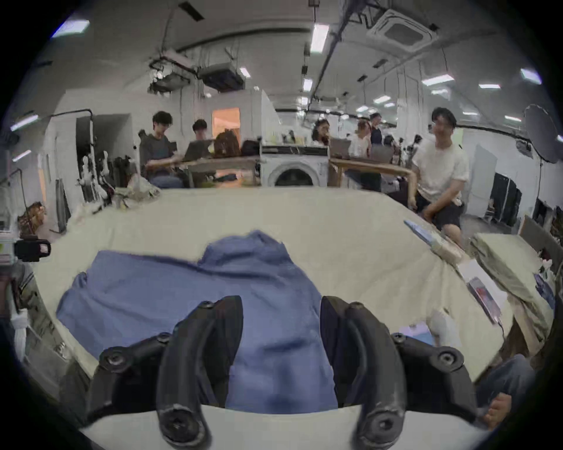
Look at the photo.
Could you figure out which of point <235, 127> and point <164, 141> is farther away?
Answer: point <235, 127>
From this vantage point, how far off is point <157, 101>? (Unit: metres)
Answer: 3.41
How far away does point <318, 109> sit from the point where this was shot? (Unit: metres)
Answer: 6.38
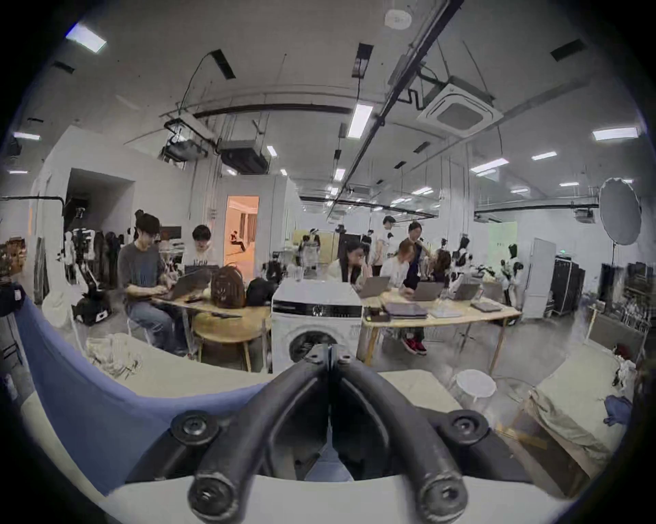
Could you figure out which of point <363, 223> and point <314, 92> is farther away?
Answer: point <363, 223>
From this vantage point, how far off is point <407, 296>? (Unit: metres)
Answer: 1.73
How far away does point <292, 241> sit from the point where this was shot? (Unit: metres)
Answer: 6.99
